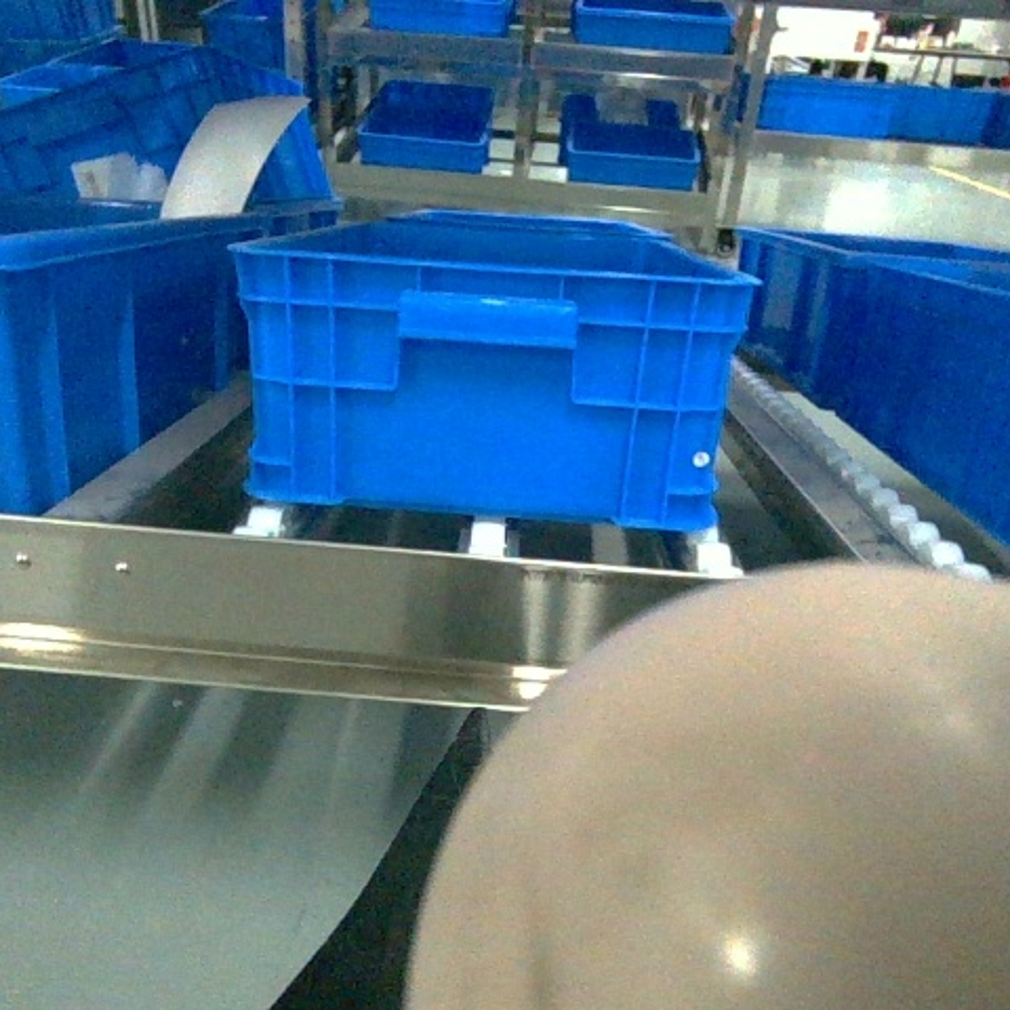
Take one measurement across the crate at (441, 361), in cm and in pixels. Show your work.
Real size ≈ 28.9 cm
Edges: (250, 347), (726, 382)
Size in pixels = sqrt((726 - 250)^2 + (382 - 347)^2) = 477 px
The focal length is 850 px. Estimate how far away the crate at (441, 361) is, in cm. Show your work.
Distance from the camera = focal length * real size / size in pixels = 850 * 28.9 / 477 = 51.5 cm
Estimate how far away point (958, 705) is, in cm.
6.5
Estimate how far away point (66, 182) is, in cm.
87.9
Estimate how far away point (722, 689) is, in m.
0.070
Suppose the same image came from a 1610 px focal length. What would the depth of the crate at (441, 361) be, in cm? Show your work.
Distance from the camera = focal length * real size / size in pixels = 1610 * 28.9 / 477 = 97.5 cm
